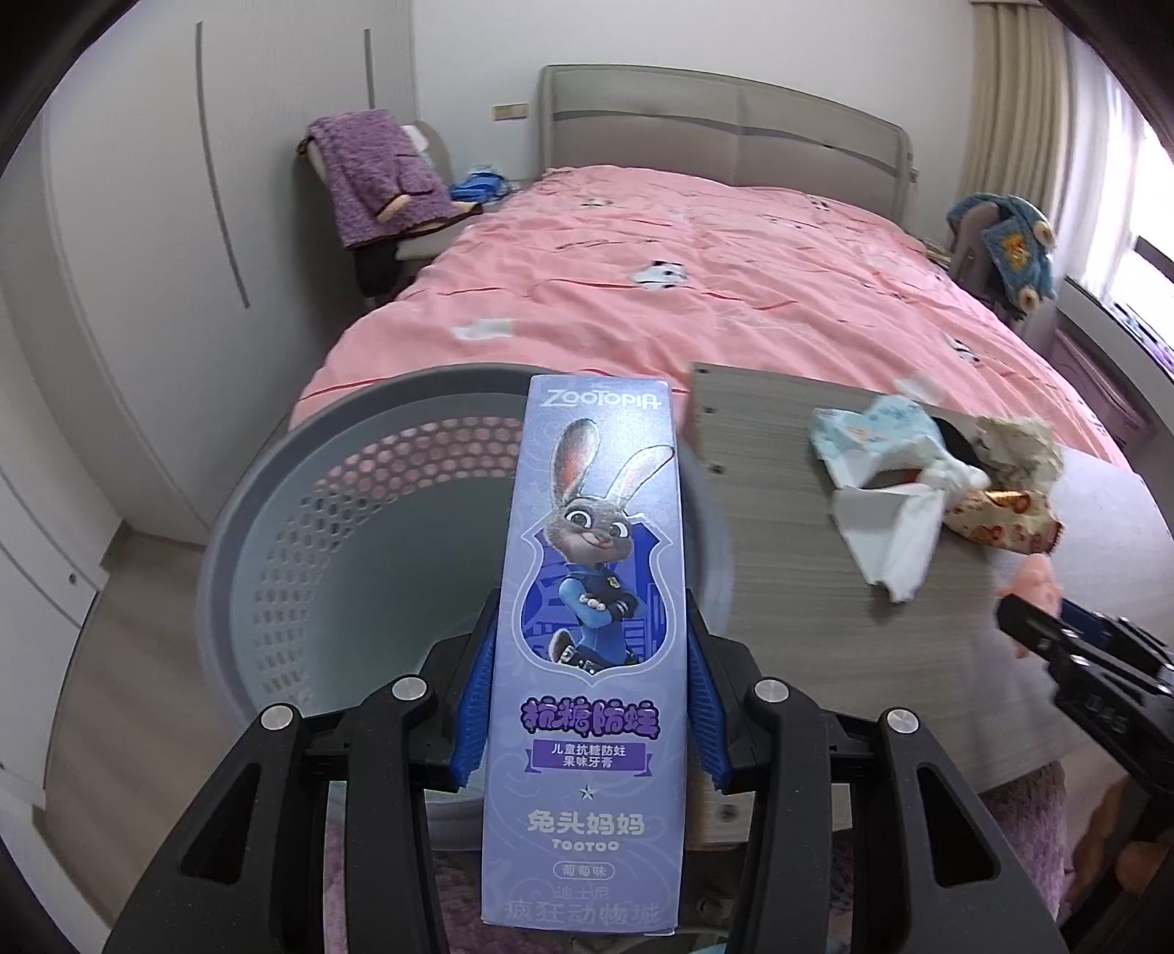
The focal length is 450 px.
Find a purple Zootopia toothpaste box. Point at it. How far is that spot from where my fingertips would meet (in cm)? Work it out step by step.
Where the fingertips would meet: at (588, 618), depth: about 13.1 cm
Purple Zootopia toothpaste box: at (585, 759), depth: about 8.3 cm
Ahead = object depth - fingertip depth = 8.3 - 13.1 = -4.8 cm
Right of the fingertips: about -0.1 cm
Down from the fingertips: about 1.9 cm
Straight-line distance = sqrt(ahead^2 + right^2 + down^2) = sqrt((-4.8)^2 + (-0.1)^2 + 1.9^2) = 5.2 cm
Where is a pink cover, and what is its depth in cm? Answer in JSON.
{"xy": [792, 282], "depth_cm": 64.6}
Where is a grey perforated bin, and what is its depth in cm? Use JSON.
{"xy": [360, 548], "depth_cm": 29.9}
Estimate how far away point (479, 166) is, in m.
1.855
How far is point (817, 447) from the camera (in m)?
0.253
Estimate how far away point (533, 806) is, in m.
0.078
